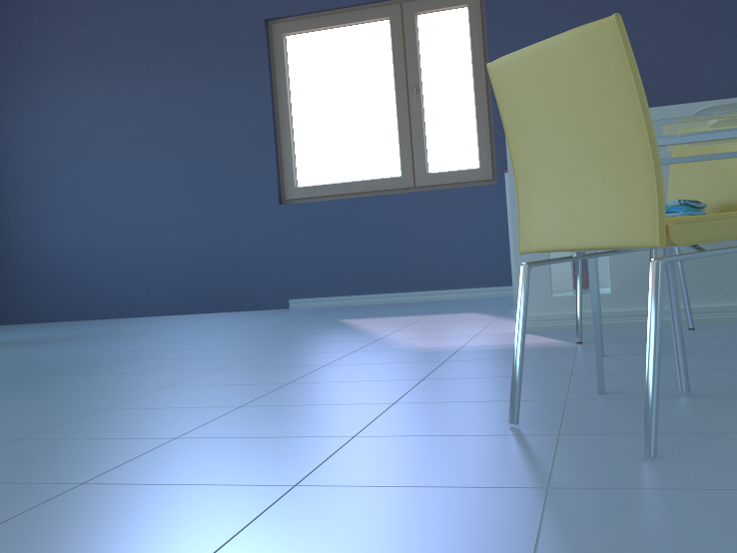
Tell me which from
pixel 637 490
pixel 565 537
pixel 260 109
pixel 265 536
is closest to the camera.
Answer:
pixel 565 537

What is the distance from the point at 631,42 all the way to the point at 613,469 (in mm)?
4534

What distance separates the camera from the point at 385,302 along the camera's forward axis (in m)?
5.85

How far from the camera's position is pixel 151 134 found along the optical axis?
6231 mm

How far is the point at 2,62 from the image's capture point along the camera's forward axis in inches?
256

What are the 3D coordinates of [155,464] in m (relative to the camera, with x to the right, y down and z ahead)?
(-0.39, 0.35, 1.60)

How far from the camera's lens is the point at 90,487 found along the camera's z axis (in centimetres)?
146

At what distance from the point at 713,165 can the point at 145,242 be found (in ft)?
14.2

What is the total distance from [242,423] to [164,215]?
451 cm

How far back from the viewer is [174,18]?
614cm

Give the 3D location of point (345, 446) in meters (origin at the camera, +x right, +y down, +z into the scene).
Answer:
(-0.04, 0.32, 1.65)

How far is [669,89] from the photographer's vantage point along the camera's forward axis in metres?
5.37

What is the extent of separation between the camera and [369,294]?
5878 mm

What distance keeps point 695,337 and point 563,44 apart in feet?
5.56

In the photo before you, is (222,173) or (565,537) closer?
(565,537)

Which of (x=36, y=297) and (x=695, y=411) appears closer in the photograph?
(x=695, y=411)

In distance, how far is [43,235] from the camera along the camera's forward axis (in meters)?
6.49

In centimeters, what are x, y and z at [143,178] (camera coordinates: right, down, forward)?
(-161, -71, 626)

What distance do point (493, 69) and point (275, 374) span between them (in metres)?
1.35

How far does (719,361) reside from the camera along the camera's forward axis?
93.5 inches

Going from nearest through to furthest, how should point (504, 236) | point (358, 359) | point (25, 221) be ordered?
point (358, 359) < point (504, 236) < point (25, 221)

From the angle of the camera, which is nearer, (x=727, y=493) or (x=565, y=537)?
(x=565, y=537)

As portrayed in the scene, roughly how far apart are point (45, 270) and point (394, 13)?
3.16 m
